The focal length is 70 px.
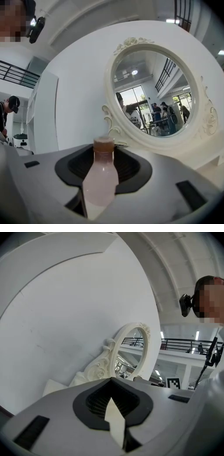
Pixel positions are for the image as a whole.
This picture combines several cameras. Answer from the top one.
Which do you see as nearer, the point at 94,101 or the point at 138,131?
the point at 138,131

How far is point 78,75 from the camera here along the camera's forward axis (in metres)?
0.565

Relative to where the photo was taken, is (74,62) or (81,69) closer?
(81,69)

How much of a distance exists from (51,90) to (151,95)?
1.067 metres

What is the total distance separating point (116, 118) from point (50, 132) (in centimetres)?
75.5

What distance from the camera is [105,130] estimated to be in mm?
394

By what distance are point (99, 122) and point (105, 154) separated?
33.3cm

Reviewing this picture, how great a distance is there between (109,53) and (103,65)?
141mm

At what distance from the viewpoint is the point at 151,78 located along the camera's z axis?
0.336 metres

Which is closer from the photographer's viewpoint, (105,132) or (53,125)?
(105,132)

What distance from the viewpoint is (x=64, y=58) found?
2.724 feet

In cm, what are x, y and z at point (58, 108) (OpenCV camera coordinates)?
(-61.7, -4.3, 62.7)

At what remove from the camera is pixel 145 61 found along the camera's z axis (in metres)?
0.354

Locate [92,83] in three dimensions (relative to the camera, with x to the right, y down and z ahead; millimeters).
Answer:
(-149, -226, 477)

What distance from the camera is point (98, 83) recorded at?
1.490ft

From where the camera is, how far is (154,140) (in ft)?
0.816

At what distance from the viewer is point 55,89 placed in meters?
0.694
